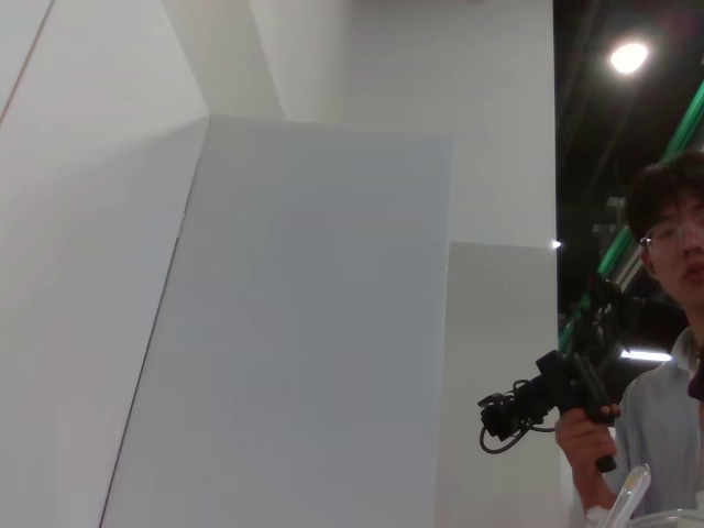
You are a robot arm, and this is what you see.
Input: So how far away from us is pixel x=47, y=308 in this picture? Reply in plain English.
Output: The depth of pixel x=47, y=308 is 0.64 m.
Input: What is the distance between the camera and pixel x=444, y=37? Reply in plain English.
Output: From the viewpoint of this photo, pixel x=444, y=37 is 2.53 m away.
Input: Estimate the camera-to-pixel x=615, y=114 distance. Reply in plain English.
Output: The camera sees pixel x=615, y=114 at a depth of 4.47 m.
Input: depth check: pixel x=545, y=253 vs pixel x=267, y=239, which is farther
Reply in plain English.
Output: Comparing how far pixel x=545, y=253 and pixel x=267, y=239 are from the camera, the farther is pixel x=545, y=253.
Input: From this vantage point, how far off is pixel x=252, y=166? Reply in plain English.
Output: In camera coordinates, pixel x=252, y=166 has a depth of 1.01 m.
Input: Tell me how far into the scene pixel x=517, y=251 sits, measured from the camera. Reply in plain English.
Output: Pixel x=517, y=251 sits 2.04 m from the camera.
